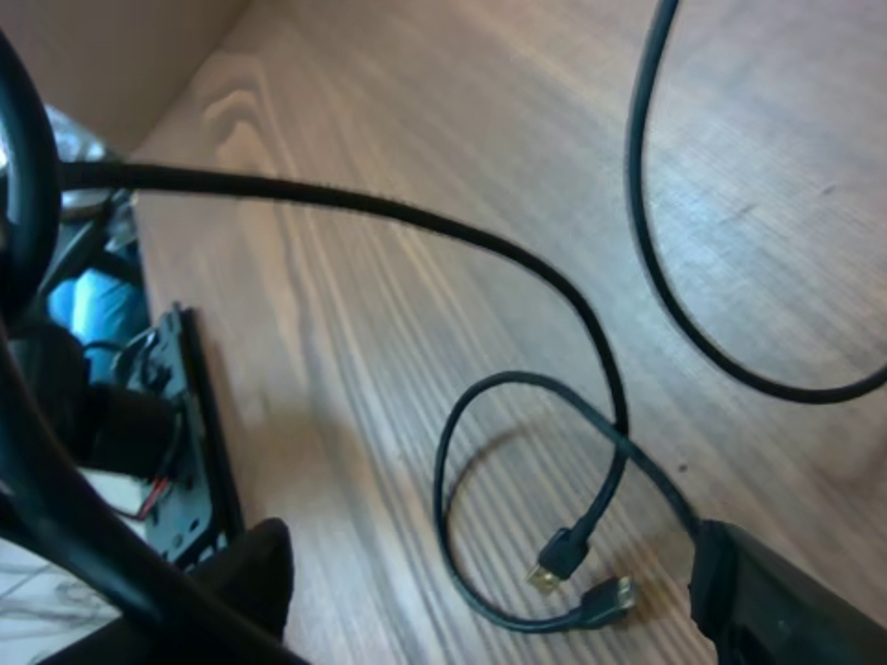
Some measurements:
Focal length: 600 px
* **the plug at pixel column 566, row 551 separation from fingertips (centimetres):** 18.8
